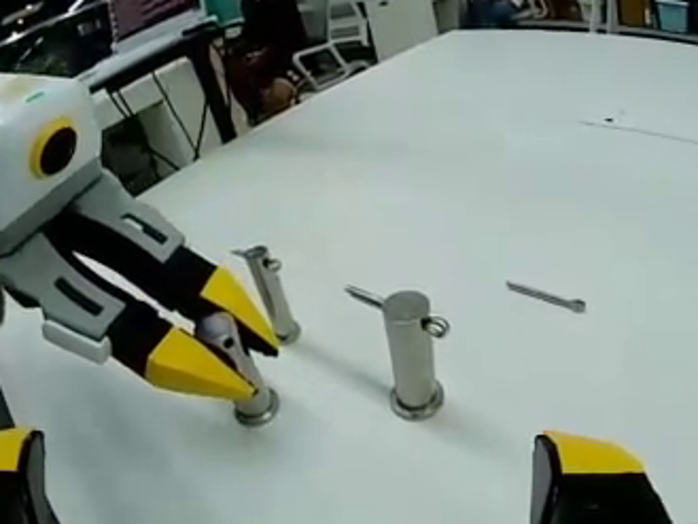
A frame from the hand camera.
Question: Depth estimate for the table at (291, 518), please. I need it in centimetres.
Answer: 17.4 cm

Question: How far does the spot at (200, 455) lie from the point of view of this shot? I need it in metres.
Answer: 0.209 m

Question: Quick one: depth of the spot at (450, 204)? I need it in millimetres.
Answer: 361 mm

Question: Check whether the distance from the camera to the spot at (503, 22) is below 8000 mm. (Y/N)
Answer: Y

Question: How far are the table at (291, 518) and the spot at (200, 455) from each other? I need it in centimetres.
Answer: 6.4 cm

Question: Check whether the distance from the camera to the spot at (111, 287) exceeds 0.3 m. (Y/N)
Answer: N

